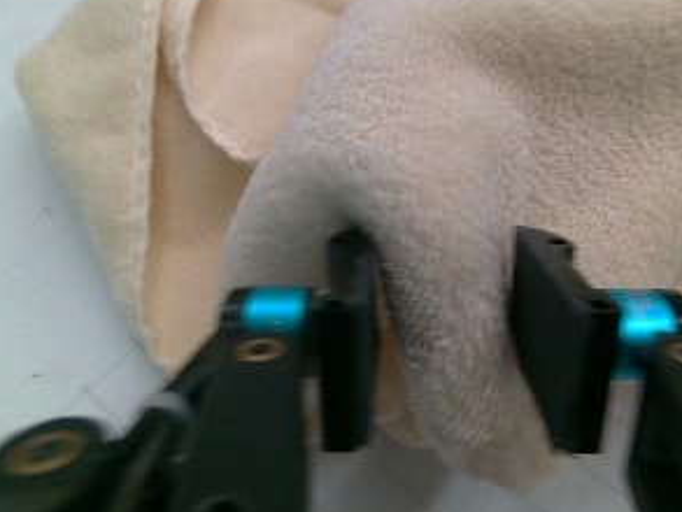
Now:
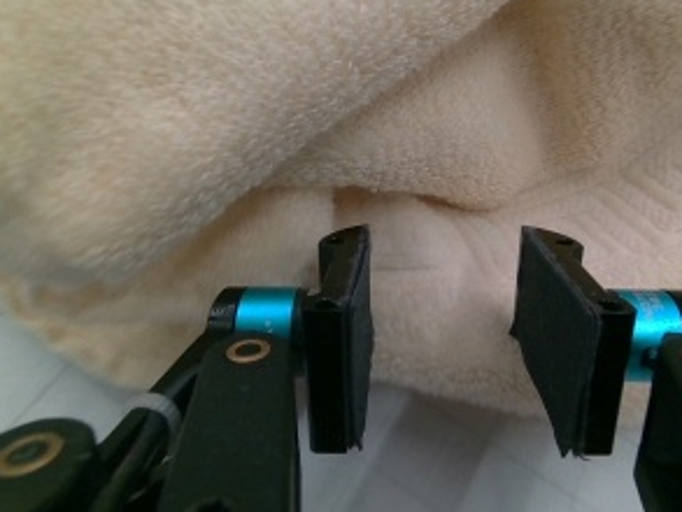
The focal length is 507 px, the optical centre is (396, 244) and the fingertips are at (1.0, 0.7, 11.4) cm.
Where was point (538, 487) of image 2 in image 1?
[513, 505]
